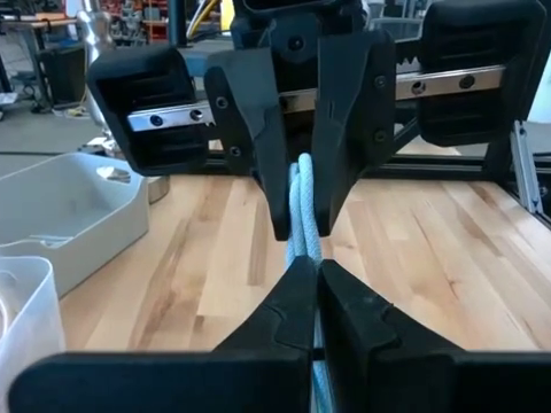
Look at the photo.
the point at <365, 269> depth:
434mm
the point at <517, 322> behind the point at <6, 380> (depth):
124mm
measured distance the point at <517, 322> to the point at <365, 269>:
159mm
more distant: the point at <428, 30> or the point at <347, 299>:
the point at <428, 30>
camera depth of the point at <187, 140>:
192mm
range to the point at <198, 132>:
187mm
